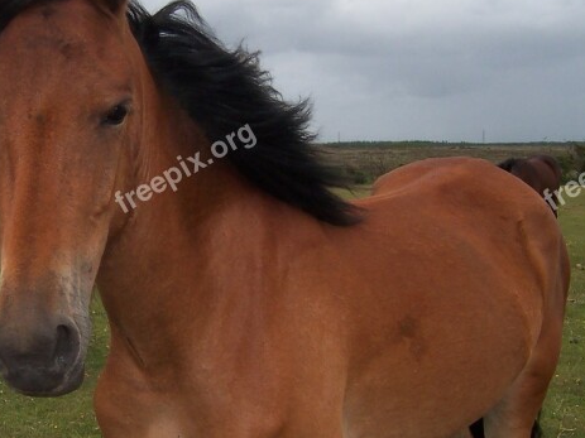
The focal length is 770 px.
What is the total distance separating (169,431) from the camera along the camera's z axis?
249 cm

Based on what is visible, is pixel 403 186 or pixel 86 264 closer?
pixel 86 264

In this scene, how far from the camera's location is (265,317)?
2.56 m

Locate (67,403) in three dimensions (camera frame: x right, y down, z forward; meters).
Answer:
(-2.18, 1.79, 7.29)

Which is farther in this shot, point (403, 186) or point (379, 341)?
point (403, 186)

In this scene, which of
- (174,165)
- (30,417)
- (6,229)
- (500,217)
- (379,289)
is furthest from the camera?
(30,417)

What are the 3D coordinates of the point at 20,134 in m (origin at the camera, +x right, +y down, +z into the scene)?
(-0.68, -0.21, 1.86)

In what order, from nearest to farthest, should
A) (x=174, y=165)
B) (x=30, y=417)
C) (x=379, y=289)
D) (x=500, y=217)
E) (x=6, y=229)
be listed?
(x=6, y=229) < (x=174, y=165) < (x=379, y=289) < (x=500, y=217) < (x=30, y=417)

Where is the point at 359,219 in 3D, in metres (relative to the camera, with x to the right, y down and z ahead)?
(0.27, 0.00, 3.14)

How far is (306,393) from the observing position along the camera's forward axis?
253cm

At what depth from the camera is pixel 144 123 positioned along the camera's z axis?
230 centimetres

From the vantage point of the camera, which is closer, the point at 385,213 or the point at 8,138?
the point at 8,138

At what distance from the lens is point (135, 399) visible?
254 cm

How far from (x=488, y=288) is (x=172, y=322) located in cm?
168

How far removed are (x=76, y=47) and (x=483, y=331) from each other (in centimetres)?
223

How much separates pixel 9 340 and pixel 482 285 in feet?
7.84

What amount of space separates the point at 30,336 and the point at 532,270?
10.1ft

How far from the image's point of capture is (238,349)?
2.48 meters

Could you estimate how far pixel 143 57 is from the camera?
246 cm

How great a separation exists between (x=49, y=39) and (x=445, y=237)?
2.15m

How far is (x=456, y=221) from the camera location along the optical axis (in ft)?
12.5

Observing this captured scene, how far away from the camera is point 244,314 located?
2535 mm

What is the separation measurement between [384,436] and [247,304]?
903mm
